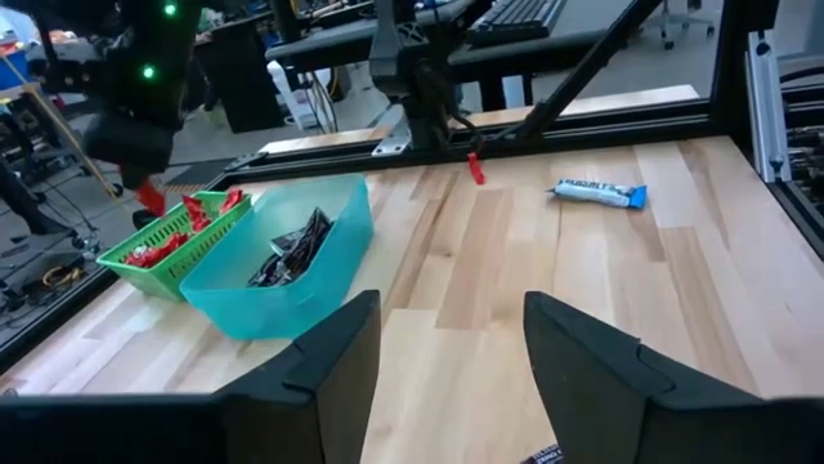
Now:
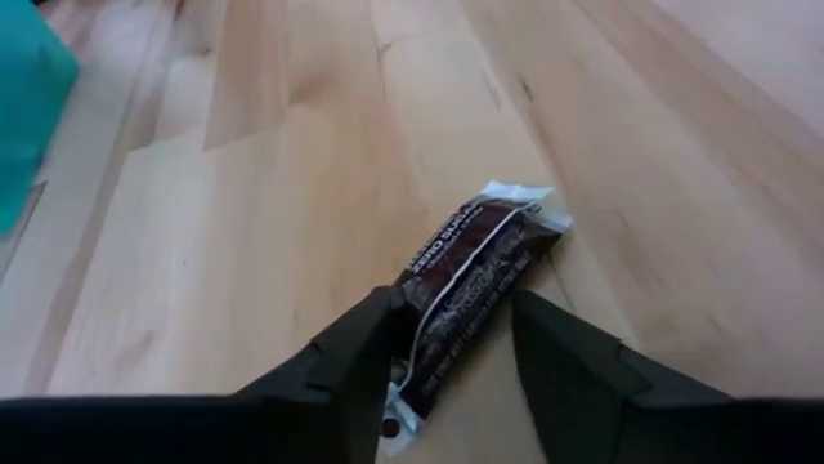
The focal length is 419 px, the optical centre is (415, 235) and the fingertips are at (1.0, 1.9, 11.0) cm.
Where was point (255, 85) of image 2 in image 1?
[472, 295]
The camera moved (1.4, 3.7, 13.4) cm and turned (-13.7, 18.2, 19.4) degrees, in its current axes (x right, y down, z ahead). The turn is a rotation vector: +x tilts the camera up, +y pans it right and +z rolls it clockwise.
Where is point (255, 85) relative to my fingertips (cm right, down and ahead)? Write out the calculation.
In image 1: (472, 295)
Lens distortion: small
With the camera's turn undone = (472, 295) rotated by (13.7, -18.2, -19.4) degrees = (339, 196)
Disparity in y = 196 - 85 = 111 px
Pixels from centre = 196 - 235 = -39 px
Depth = (focal length * move down - pixels from centre * move ahead) / disparity = (419 * 3.7 - (-39) * 13.4) / 111 = (1550.3 - (-522.6)) / 111 = 2072.9 / 111 = 18.7 cm
Right of the camera = (x - centre x) * depth / focal length = (255 - 415) * 18.7 / 419 = -7.1 cm
Down from the camera = (y - centre y) * depth / focal length = (85 - 235) * 18.7 / 419 = -6.7 cm
From the fingertips = (right, down, depth) - fingertips = (-7.1, -6.7, 18.7) - (1.0, 1.9, 11.0) = (-8.1, -8.6, 7.7) cm
Is that point where the fingertips would close? no
